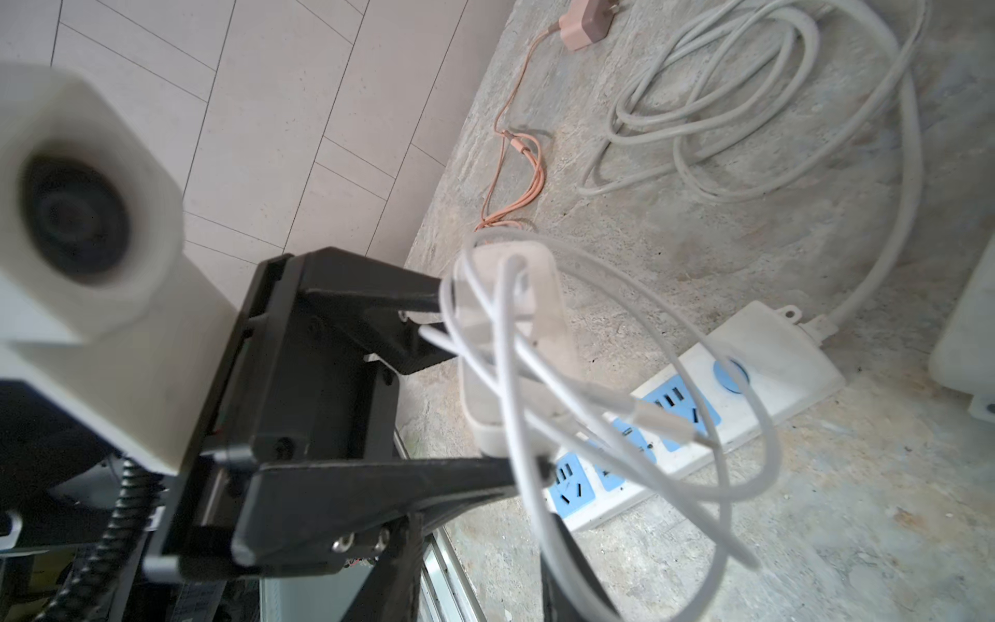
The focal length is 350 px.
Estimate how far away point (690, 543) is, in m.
0.212
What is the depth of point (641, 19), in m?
0.329
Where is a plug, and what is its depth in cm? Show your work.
Location: (585, 22)
Edge pixels: (559, 25), (609, 25)
Span in pixels = 609 - 559 = 50 px
Actual span ~ 5.3 cm
Depth = focal length * actual span / span in pixels = 350 * 5.3 / 50 = 37.1 cm
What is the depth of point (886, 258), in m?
0.170
